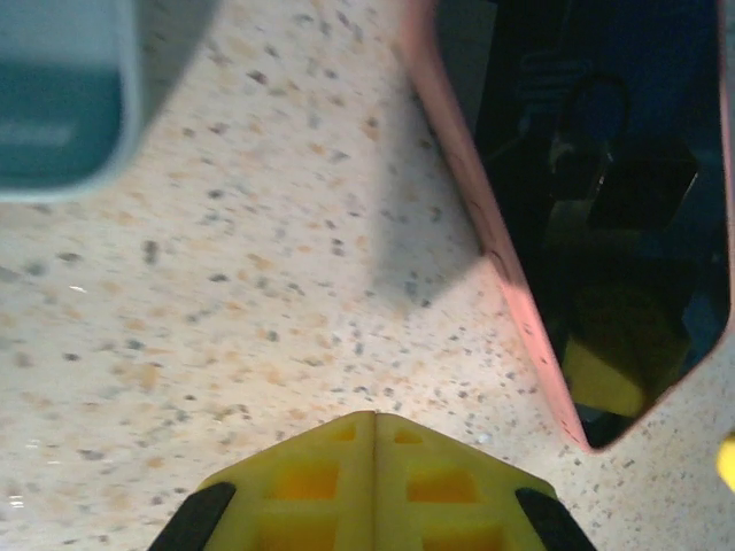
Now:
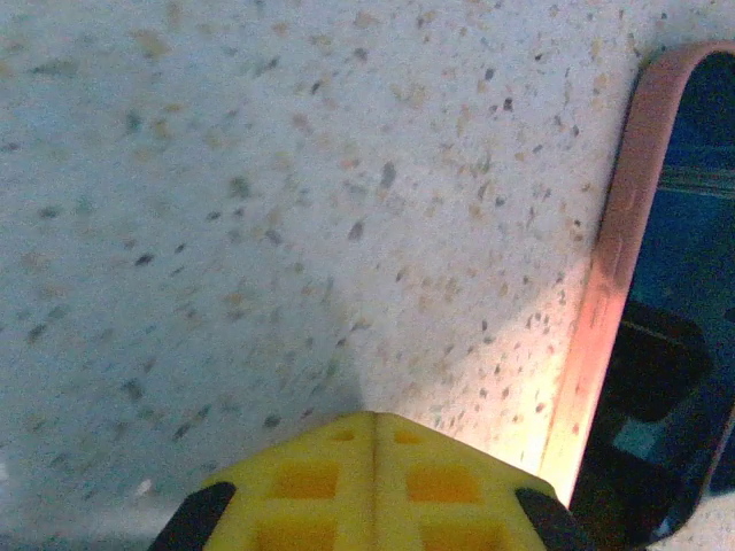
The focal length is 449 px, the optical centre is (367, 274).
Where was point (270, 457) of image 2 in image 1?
on the gripper
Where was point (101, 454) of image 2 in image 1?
out of view
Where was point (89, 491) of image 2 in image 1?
out of view
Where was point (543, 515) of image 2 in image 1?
on the gripper
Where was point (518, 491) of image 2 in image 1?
on the gripper
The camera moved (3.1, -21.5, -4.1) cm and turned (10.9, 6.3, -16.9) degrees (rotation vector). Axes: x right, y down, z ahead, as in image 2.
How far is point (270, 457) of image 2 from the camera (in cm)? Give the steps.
Match in image 1: it moves with the camera, so can't triangulate
Depth by eye ≈ 7.1 cm
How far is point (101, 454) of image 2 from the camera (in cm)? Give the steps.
Match in image 1: out of view, so can't triangulate
Depth by eye ≈ 7.4 cm
